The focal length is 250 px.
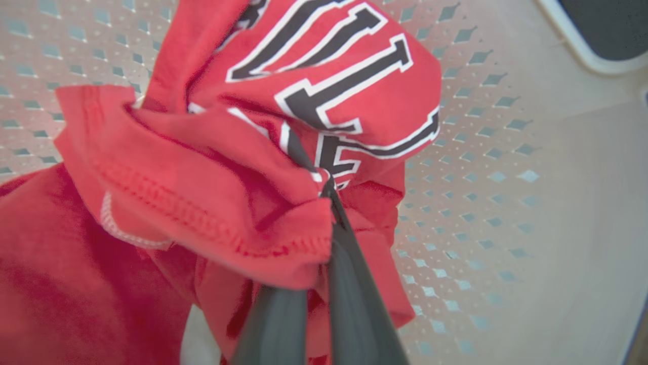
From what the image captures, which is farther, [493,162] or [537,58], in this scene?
[493,162]

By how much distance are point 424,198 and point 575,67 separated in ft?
0.330

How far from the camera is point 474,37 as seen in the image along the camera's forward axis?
0.102 m

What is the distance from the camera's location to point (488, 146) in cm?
12.3

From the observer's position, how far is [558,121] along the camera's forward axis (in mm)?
97

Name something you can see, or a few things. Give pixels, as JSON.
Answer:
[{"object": "clothing", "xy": [202, 213]}]

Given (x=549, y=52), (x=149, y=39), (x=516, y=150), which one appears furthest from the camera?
(x=149, y=39)

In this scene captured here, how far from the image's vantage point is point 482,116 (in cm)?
11.9

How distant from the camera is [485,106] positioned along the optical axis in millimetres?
116

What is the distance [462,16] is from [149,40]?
16.1cm

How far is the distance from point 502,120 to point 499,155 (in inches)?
0.71

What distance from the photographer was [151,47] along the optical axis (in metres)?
0.140

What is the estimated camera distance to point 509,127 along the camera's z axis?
0.367ft

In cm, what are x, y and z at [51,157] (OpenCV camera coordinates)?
(-15.7, -1.0, 13.5)

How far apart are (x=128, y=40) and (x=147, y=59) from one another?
0.054 ft

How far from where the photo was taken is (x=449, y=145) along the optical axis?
0.141 metres

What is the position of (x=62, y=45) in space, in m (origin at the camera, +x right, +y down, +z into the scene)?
(-0.117, -0.058, 0.104)
